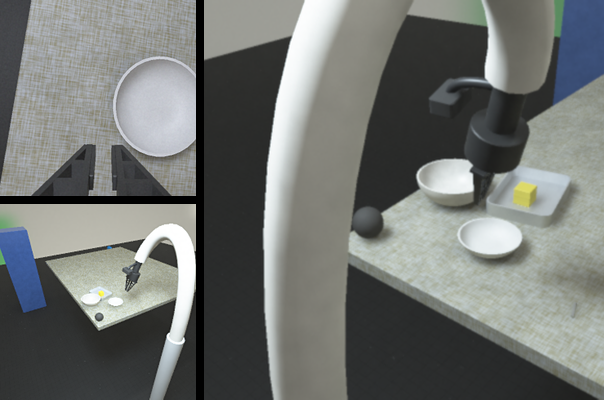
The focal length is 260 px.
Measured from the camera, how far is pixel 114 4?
0.973 ft

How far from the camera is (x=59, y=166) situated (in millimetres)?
292

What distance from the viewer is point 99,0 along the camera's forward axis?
0.294 metres

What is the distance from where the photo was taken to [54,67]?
0.288 meters

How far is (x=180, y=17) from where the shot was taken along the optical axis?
0.310m

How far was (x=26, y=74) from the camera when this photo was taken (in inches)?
11.17

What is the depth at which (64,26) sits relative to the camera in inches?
11.36

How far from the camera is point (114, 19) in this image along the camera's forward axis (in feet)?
0.974

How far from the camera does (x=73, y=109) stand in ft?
0.959
